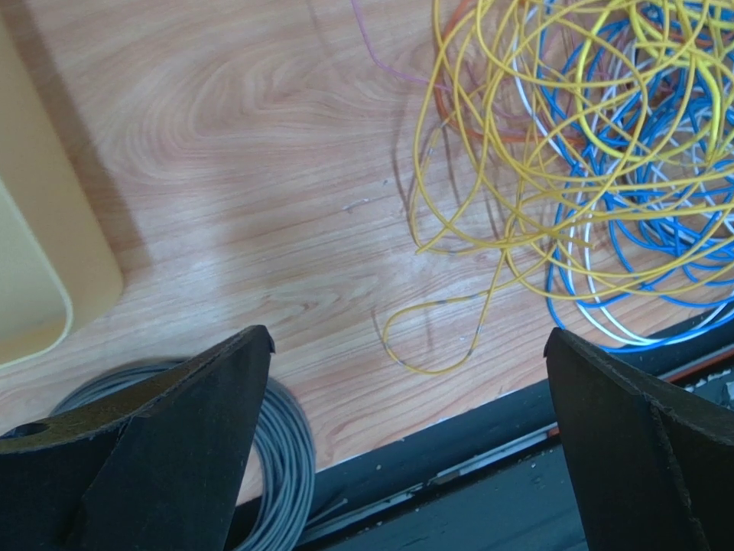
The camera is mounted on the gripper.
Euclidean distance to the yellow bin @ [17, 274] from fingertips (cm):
16.8
